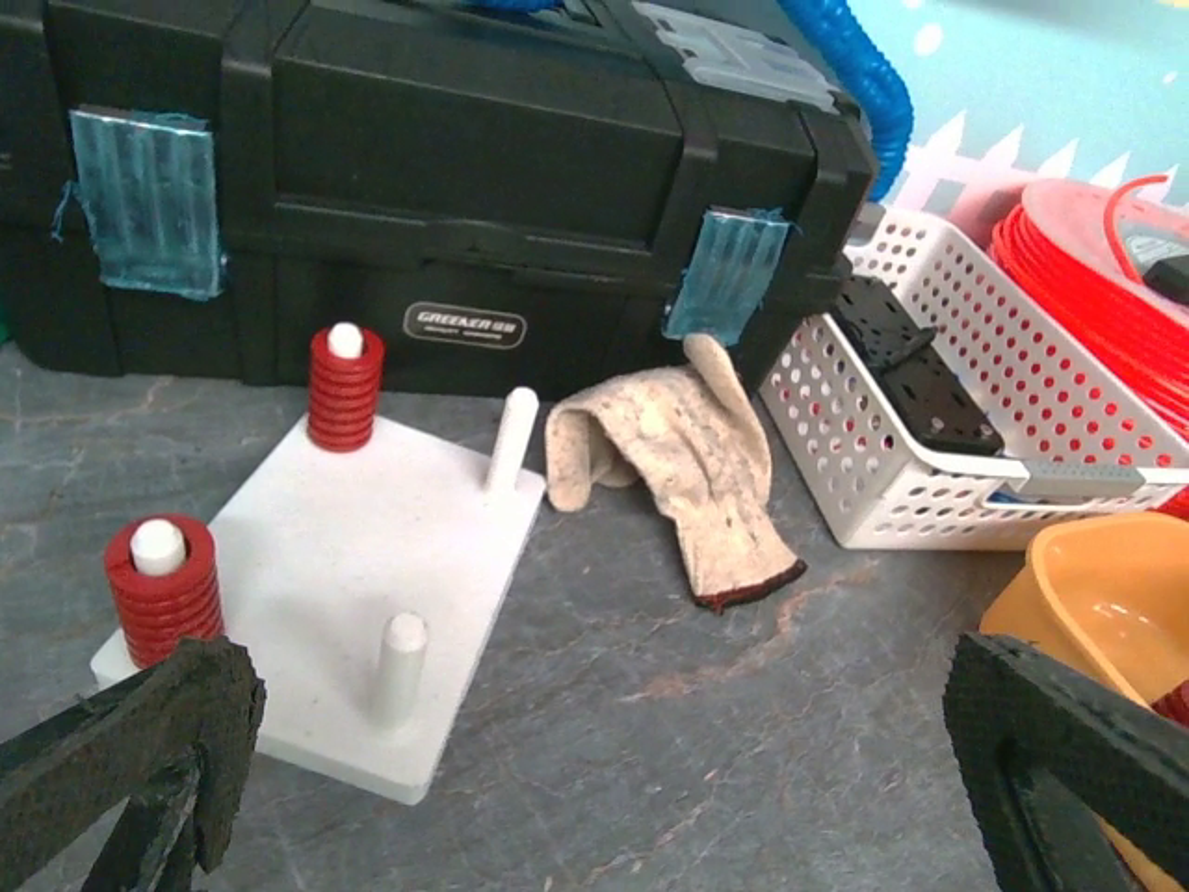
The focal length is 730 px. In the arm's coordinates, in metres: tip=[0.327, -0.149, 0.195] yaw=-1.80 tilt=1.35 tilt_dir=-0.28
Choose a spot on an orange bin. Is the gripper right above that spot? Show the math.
Orange bin: pixel (1097, 599)
Where the gripper would land: below the image
Gap right in the image ≈ 0.333 m
Gap up in the image ≈ 0.223 m
Image right, in the arm's axes = (cos(yaw), sin(yaw)) = (cos(-1.80), sin(-1.80)) = (-0.227, -0.974)
Image up, in the arm's axes = (-sin(yaw), cos(yaw)) = (0.974, -0.227)
Move = gap right × image right + gap up × image up = 0.333 × (-0.227, -0.974) + 0.223 × (0.974, -0.227) = (0.142, -0.375) m
Target = tip + move = (0.327, -0.149) + (0.142, -0.375) = (0.469, -0.524) m
Length of the move = √(0.142² + (-0.375)²) = 0.401 m
Lined up (within 0.02 m)? 0.401 ≥ 0.02, so no
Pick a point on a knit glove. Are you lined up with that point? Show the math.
Knit glove: pixel (679, 428)
Where the gripper would land: below the image
Gap right in the image ≈ 0.064 m
Gap up in the image ≈ 0.241 m
Image right, in the arm's axes = (cos(yaw), sin(yaw)) = (cos(-1.80), sin(-1.80)) = (-0.227, -0.974)
Image up, in the arm's axes = (-sin(yaw), cos(yaw)) = (0.974, -0.227)
Move = gap right × image right + gap up × image up = 0.064 × (-0.227, -0.974) + 0.241 × (0.974, -0.227) = (0.220, -0.117) m
Target = tip + move = (0.327, -0.149) + (0.220, -0.117) = (0.547, -0.266) m
Length of the move = √(0.220² + (-0.117)²) = 0.249 m
Lined up (within 0.02 m)? 0.249 ≥ 0.02, so no
